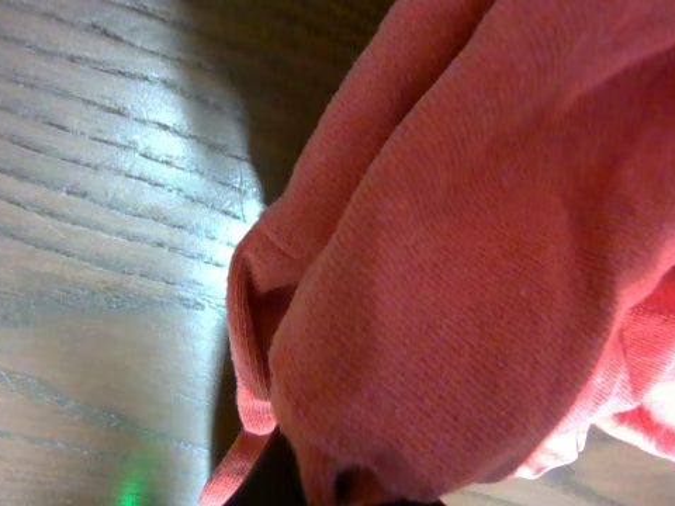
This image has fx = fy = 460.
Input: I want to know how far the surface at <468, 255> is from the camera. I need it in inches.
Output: 3
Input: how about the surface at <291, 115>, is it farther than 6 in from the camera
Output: no
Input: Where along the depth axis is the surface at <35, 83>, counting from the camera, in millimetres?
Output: 84
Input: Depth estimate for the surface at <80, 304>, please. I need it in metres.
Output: 0.11
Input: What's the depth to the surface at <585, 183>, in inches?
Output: 3
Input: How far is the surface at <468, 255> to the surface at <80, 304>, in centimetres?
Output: 10
